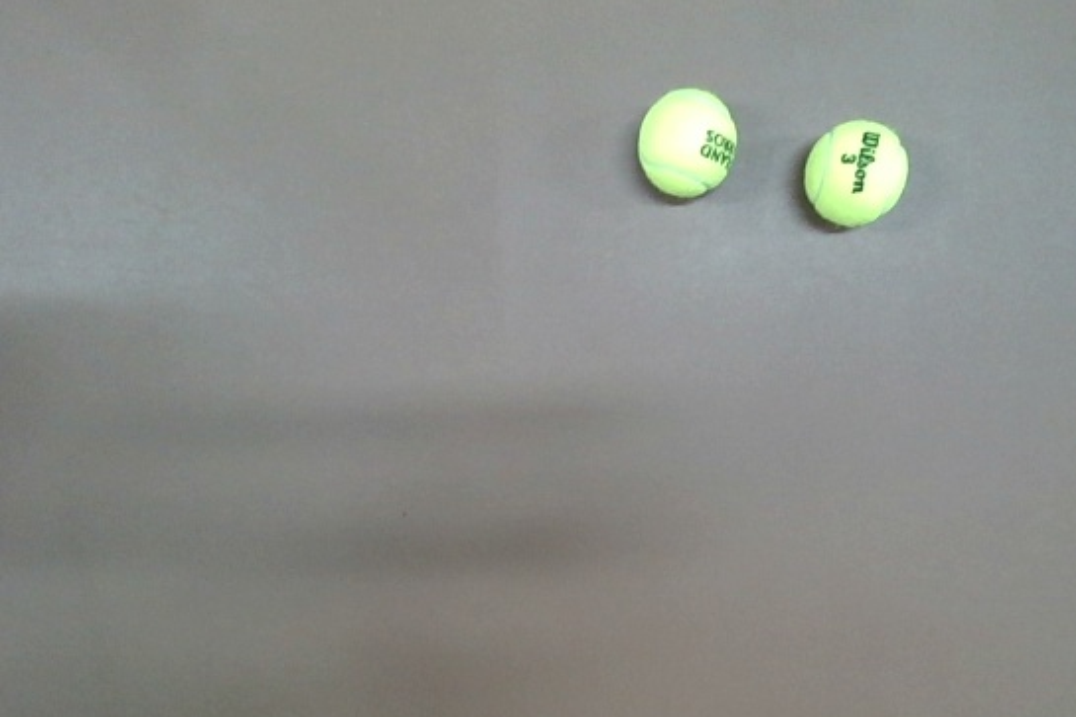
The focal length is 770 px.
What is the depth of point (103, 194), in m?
0.572
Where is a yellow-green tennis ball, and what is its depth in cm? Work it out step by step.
Location: (857, 164)
Opposite edges: (855, 121), (855, 226)
Size in the image = 226 − 121 = 105 px
True size ≈ 6.7 cm
Depth = focal length × true size ÷ size in the image = 770 × 6.7 ÷ 105 = 49.1 cm
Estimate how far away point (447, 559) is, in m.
0.632
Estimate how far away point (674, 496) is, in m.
0.616
